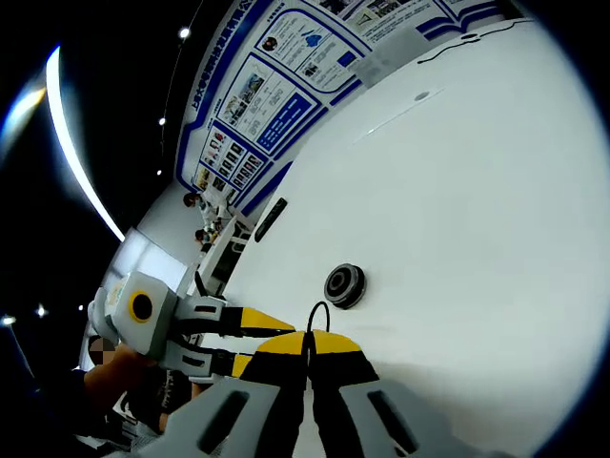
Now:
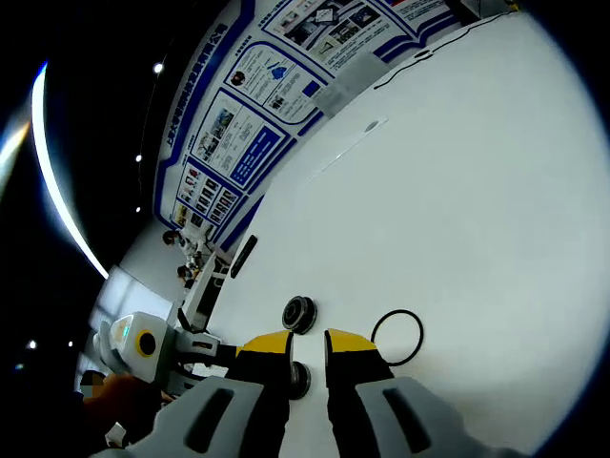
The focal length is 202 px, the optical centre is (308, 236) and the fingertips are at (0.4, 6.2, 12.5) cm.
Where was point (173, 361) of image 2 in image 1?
[174, 330]
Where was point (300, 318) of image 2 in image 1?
[350, 289]
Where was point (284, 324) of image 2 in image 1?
[326, 296]
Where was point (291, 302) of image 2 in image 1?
[337, 271]
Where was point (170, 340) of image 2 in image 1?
[171, 305]
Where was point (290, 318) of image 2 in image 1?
[336, 288]
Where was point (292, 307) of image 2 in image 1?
[339, 276]
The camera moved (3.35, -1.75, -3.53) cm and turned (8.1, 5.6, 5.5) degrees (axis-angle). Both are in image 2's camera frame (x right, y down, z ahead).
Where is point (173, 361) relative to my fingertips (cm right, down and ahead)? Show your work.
Match in image 1: (174, 330)
Lens distortion: too large to triangulate
Depth ≈ 15.3 cm
Right of the camera ≈ -14.8 cm
Down from the camera ≈ 13.7 cm
From the fingertips = (right, down, depth) − fingertips = (-14.8, 13.7, 15.3) − (0.4, 6.2, 12.5) = (-15.2, 7.5, 2.8) cm
Is that point where the fingertips would close? no
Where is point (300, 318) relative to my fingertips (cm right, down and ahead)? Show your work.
Match in image 1: (350, 289)
Lens distortion: small
Corrected for the turn = (350, 289) rotated by (-8.1, -5.6, -5.5) degrees = (338, 316)
Disparity in x = 338 − 300 = 38 px
Pixels from centre = 338 − 308 = 30 px
Depth = (focal length × move right − pixels from centre × move ahead) ÷ disparity = (202 × 3.35 − 30 × (-3.53)) ÷ 38 = (676.7 − (-105.9)) ÷ 38 = 782.6 ÷ 38 = 20.6 cm
Right of the camera ≈ -0.9 cm
Down from the camera ≈ 8.8 cm
From the fingertips = (right, down, depth) − fingertips = (-0.9, 8.8, 20.6) − (0.4, 6.2, 12.5) = (-1.3, 2.6, 8.1) cm
Is that point where the fingertips would close? no
